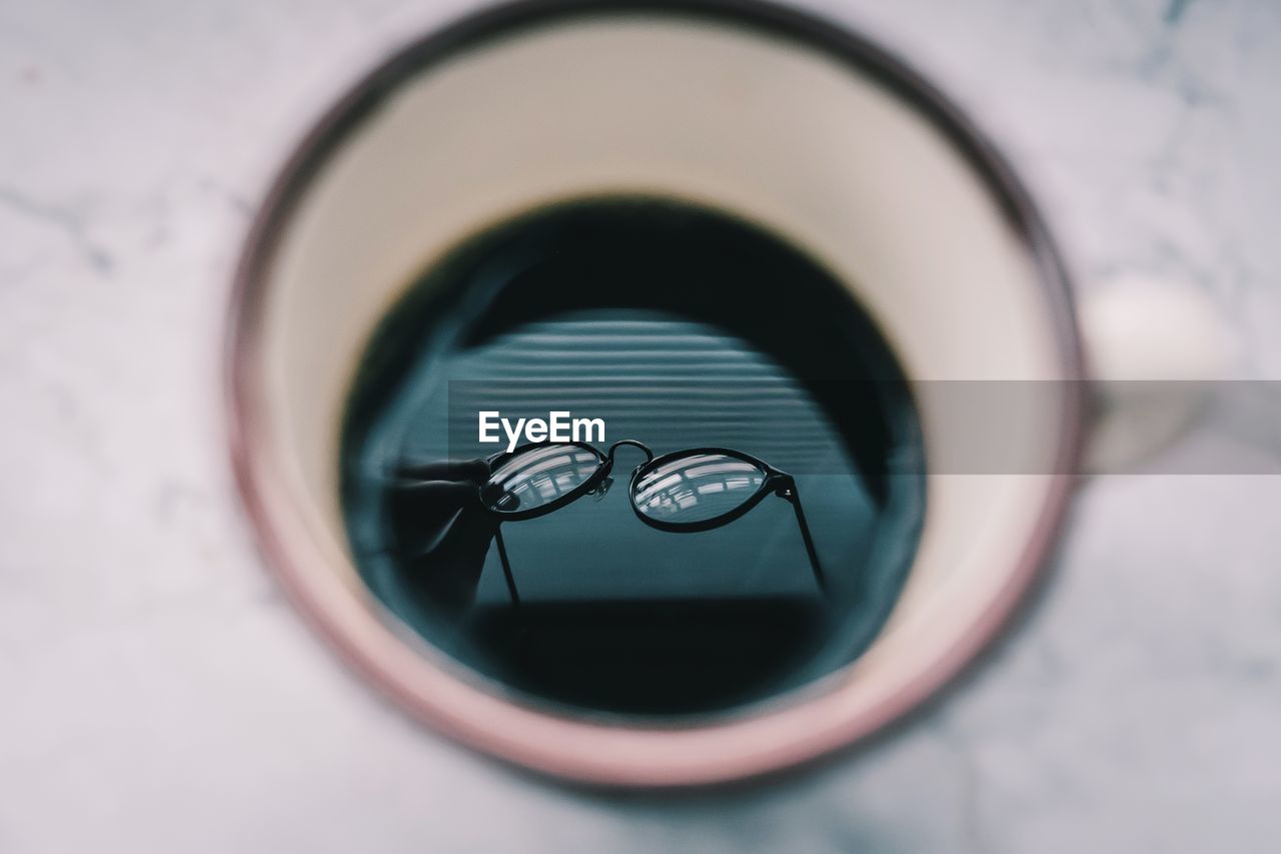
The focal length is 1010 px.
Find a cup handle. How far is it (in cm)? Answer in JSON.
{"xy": [1147, 365], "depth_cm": 10.3}
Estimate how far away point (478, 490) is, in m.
0.144
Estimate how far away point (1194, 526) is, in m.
0.108
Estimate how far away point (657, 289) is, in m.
0.152
